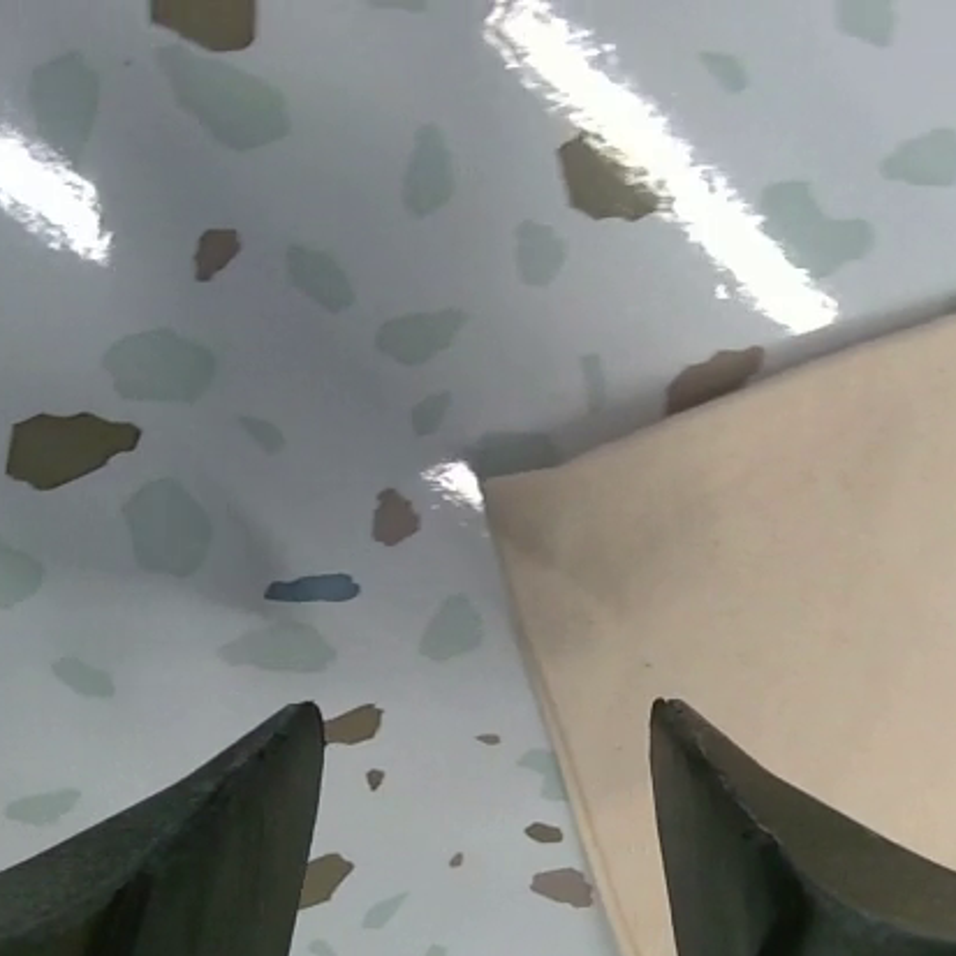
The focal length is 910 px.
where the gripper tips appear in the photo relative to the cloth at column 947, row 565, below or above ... below
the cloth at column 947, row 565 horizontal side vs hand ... right
